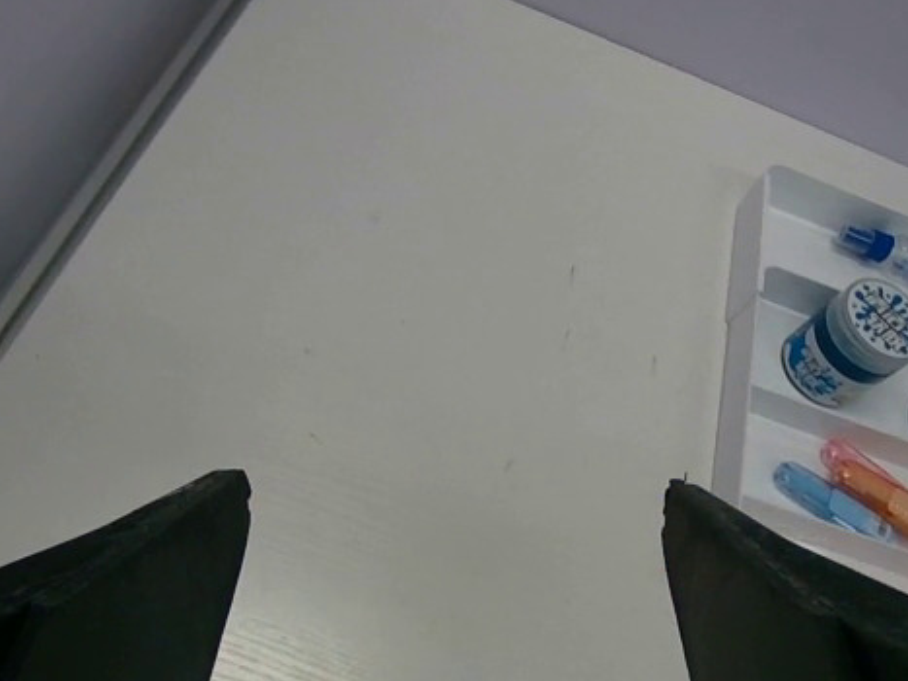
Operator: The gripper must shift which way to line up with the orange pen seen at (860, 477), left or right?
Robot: right
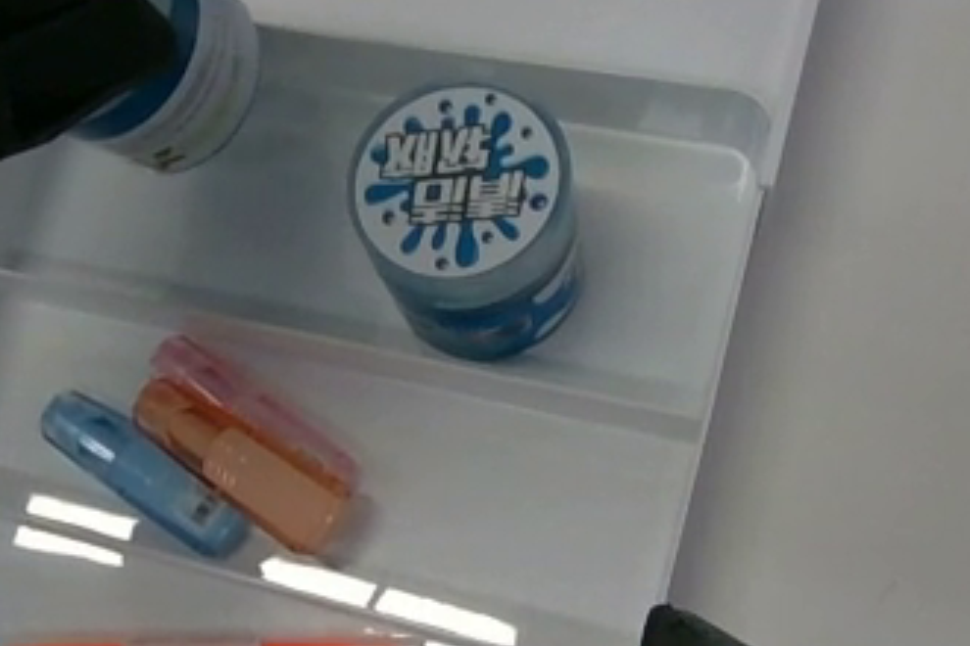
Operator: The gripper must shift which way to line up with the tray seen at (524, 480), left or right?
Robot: right
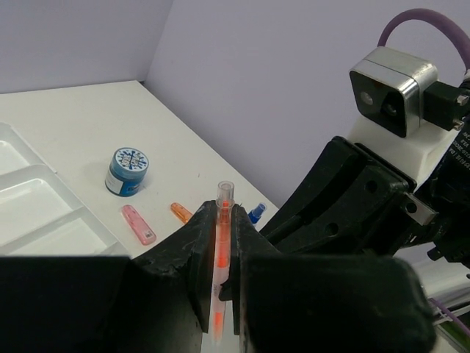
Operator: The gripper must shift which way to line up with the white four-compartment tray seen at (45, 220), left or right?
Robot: left
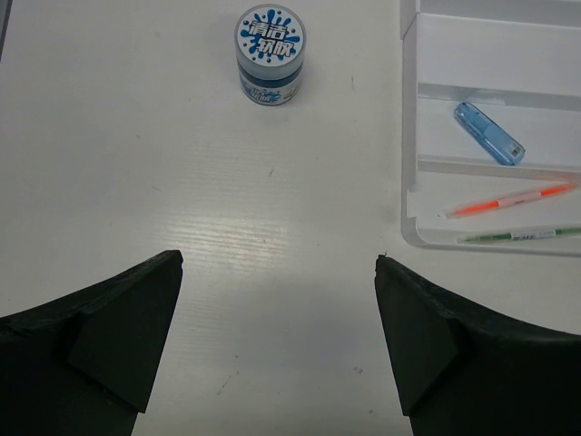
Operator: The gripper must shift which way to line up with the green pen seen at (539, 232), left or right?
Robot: right
